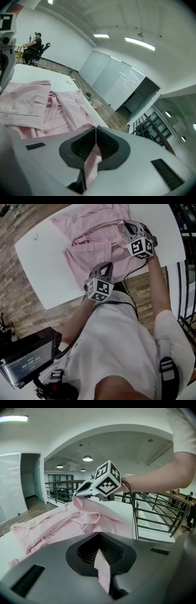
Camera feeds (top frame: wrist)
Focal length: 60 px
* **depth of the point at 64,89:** 0.431 m
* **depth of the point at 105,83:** 3.408 m
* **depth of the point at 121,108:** 4.389 m
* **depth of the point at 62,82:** 0.486 m
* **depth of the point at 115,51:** 3.076 m
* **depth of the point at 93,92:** 3.277 m
